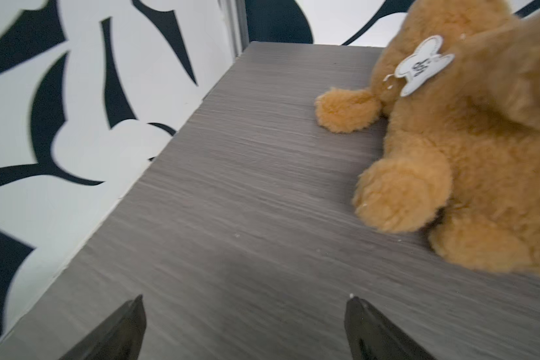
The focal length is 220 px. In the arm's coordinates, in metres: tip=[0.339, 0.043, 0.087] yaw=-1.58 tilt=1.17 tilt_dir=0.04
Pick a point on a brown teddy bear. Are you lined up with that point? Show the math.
Brown teddy bear: pixel (465, 160)
Where the gripper would land, going straight down: (253, 341)
Error right in the picture ~ 0.147 m
Error up in the picture ~ 0.081 m
Picture right, in the arm's axes = (cos(yaw), sin(yaw)) = (cos(-1.58), sin(-1.58)) = (-0.009, -1.000)
Picture up, in the arm's axes = (-sin(yaw), cos(yaw)) = (1.000, -0.009)
Move = error right * picture right + error up * picture up = 0.147 * (-0.009, -1.000) + 0.081 * (1.000, -0.009) = (0.080, -0.148) m
Goal = tip + move = (0.339, 0.043) + (0.080, -0.148) = (0.419, -0.105) m
Distance to move = sqrt(0.080**2 + (-0.148)**2) = 0.168 m
Lined up (within 0.02 m)? 0.168 >= 0.02, so no
